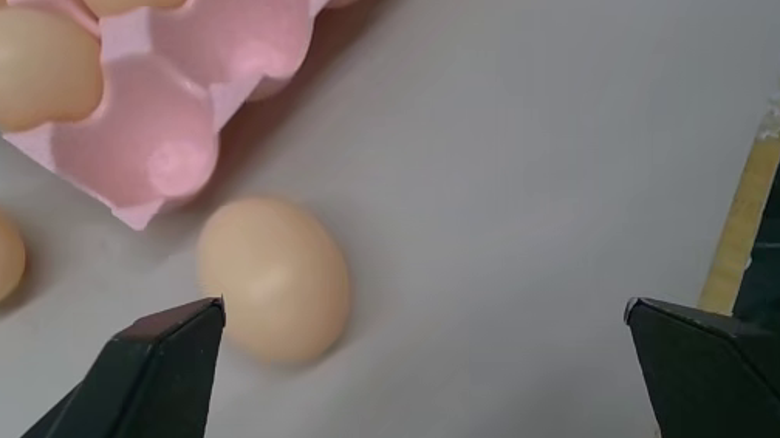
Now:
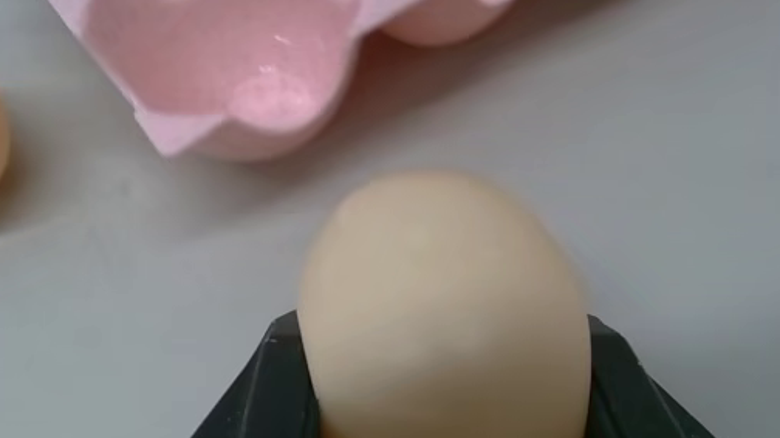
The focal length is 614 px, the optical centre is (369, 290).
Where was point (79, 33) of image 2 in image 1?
[53, 169]
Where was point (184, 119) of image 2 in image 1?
[141, 206]
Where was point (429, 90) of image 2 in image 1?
[269, 124]
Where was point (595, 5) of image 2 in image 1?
[357, 33]
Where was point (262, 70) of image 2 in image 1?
[160, 144]
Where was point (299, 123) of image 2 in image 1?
[201, 183]
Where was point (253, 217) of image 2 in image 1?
[189, 239]
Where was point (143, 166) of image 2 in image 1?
[108, 228]
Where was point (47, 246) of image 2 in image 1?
[71, 296]
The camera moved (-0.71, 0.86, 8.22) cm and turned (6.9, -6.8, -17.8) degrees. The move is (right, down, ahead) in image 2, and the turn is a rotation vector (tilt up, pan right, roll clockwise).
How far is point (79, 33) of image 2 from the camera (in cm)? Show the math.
Same point in image 1: (53, 169)
Lens distortion: small
Corrected for the turn = (53, 169) rotated by (-6.9, 6.8, 17.8) degrees = (182, 174)
Shift in y = 174 - 33 = 141 px
Pixels from centre = 174 - 290 = -116 px
Depth = (focal length * move down - pixels from centre * move ahead) / shift = (614 * 0.86 - (-116) * 8.22) / 141 = (528.04 - (-953.52)) / 141 = 1481.56 / 141 = 10.5 cm
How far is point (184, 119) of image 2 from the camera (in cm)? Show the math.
Same point in image 1: (141, 206)
Lens distortion: small
Corrected for the turn = (141, 206) rotated by (-6.9, 6.8, 17.8) degrees = (246, 229)
Shift in y = 229 - 119 = 110 px
Pixels from centre = 229 - 290 = -61 px
Depth = (focal length * move down - pixels from centre * move ahead) / shift = (614 * 0.86 - (-61) * 8.22) / 110 = (528.04 - (-501.42)) / 110 = 1029.46 / 110 = 9.4 cm
